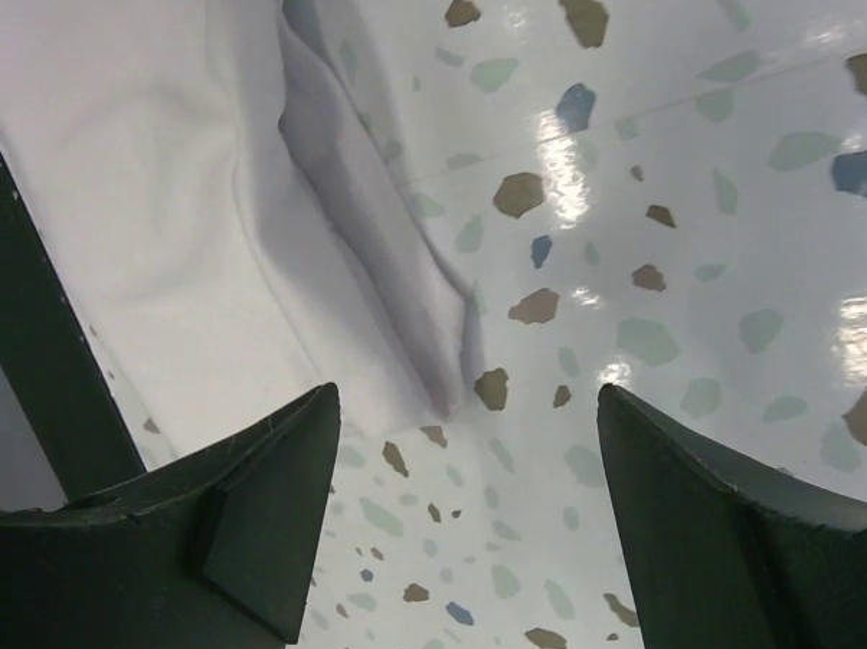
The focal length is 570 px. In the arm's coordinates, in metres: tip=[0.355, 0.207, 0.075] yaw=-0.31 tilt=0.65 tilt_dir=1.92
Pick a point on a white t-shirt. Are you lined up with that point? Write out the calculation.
White t-shirt: at (160, 193)
Spot straight below the gripper: (546, 319)
Gap right in the picture ≈ -0.146 m
Gap up in the picture ≈ 0.042 m
Picture right, in the arm's axes = (cos(yaw), sin(yaw)) = (cos(-0.31), sin(-0.31)) = (0.952, -0.305)
Picture up, in the arm's axes = (-sin(yaw), cos(yaw)) = (0.305, 0.952)
Move = gap right × picture right + gap up × picture up = -0.146 × (0.952, -0.305) + 0.042 × (0.305, 0.952) = (-0.126, 0.085) m
New position = tip + move = (0.355, 0.207) + (-0.126, 0.085) = (0.229, 0.292) m
Length of the move = √((-0.126)² + 0.085²) = 0.152 m
Lined up (within 0.02 m)? 0.152 ≥ 0.02, so no
